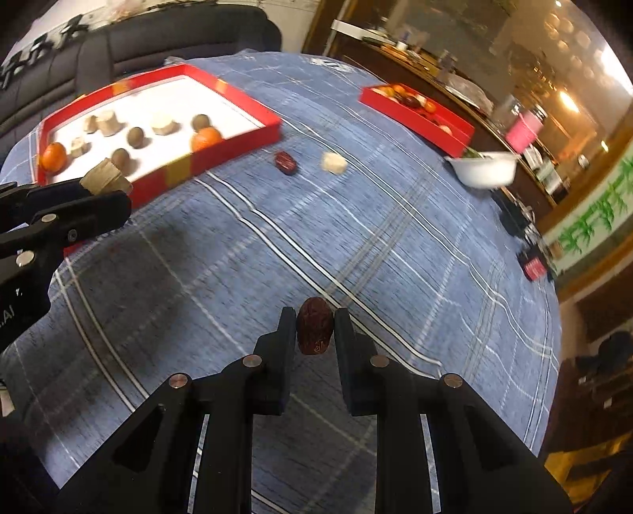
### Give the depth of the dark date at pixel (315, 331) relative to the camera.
Around 117 millimetres.

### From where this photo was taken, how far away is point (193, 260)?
Around 159 millimetres.

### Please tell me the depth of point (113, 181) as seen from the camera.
Around 84 millimetres.

